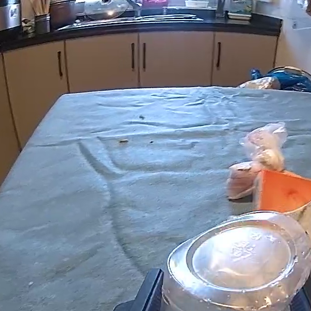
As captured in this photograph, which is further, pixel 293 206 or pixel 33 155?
pixel 33 155

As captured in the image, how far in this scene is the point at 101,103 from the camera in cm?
54.6

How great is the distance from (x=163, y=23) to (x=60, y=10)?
658 millimetres

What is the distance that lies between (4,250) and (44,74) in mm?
1394

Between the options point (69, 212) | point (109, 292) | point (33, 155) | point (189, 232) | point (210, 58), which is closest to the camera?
point (109, 292)

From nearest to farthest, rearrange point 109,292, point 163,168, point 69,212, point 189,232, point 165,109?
point 109,292, point 189,232, point 69,212, point 163,168, point 165,109

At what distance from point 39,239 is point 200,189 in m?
0.168

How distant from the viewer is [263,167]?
28.5cm

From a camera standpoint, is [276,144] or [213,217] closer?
[213,217]

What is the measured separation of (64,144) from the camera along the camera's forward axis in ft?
1.343

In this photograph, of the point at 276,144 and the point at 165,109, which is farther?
the point at 165,109

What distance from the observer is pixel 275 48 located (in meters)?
1.425

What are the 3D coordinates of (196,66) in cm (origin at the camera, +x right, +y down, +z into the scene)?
(19.1, -45.4, 147.2)

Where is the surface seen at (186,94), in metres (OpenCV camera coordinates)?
(0.057, -0.119, 0.577)

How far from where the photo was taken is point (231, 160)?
1.175 ft

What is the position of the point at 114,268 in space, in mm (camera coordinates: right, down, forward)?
(-35, 85, 221)

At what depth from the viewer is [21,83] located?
4.809ft

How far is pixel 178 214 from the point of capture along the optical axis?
0.897 ft

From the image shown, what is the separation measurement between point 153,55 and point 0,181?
3.198 feet

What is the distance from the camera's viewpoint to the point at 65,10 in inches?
62.37

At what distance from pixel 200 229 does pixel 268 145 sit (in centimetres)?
11.9

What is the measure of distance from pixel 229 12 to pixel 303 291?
194.0 centimetres

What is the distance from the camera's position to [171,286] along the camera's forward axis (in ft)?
0.340
